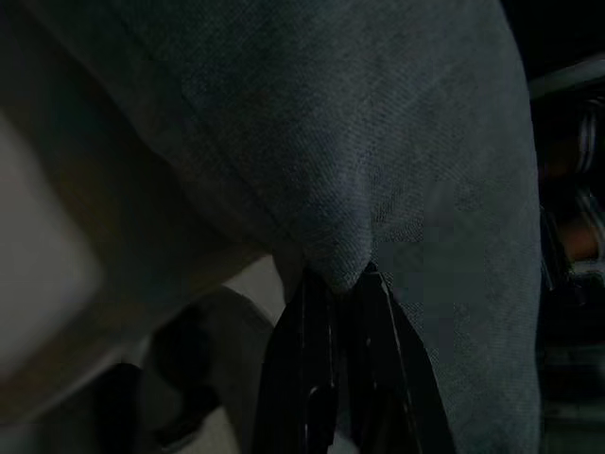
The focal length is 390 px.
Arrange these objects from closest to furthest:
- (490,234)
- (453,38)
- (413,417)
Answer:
(413,417), (453,38), (490,234)

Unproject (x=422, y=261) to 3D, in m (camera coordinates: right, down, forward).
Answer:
(0.034, 0.011, 0.112)

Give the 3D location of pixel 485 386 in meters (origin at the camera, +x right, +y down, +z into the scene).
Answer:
(0.058, 0.052, 0.123)

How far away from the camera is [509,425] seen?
0.127 metres

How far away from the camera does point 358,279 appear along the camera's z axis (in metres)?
0.084

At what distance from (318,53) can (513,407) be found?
0.423 feet

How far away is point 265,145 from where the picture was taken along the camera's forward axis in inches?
2.83

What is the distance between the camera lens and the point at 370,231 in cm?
8.8

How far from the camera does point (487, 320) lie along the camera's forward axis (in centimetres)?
12.4

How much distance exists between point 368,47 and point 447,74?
0.031 metres

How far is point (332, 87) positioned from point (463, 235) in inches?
2.84

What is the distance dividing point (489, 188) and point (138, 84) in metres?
0.106

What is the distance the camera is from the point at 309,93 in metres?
0.068

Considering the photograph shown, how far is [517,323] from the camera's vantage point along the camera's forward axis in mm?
133

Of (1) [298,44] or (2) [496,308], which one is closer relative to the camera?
(1) [298,44]

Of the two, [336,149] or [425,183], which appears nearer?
[336,149]

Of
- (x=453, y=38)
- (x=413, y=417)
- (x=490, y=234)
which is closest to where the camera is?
(x=413, y=417)

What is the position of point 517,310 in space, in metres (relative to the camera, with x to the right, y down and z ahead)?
(0.075, 0.030, 0.134)

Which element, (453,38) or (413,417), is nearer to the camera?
(413,417)

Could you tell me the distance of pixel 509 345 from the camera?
0.130 meters

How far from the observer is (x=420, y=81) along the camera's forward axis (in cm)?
8.6

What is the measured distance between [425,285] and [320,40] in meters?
0.076

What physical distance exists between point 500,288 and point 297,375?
91mm
